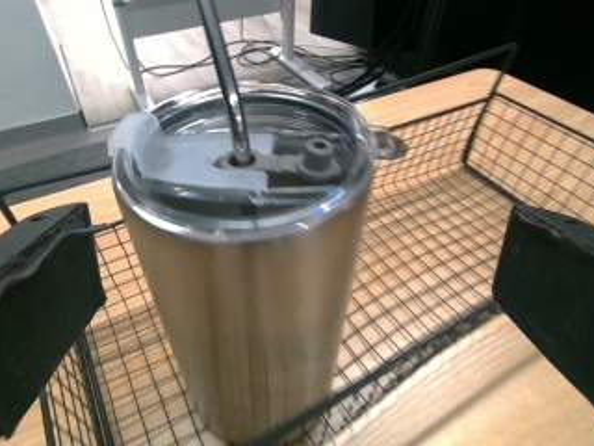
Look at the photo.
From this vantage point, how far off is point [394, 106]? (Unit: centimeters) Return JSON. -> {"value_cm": 51.5}
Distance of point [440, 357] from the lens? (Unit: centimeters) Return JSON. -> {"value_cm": 26.9}
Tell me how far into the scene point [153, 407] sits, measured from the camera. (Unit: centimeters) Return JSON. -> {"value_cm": 23.8}
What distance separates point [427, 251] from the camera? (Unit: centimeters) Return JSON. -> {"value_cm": 33.7}
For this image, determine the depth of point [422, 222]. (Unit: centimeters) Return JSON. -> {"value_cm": 36.0}
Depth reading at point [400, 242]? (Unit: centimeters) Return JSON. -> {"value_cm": 34.3}
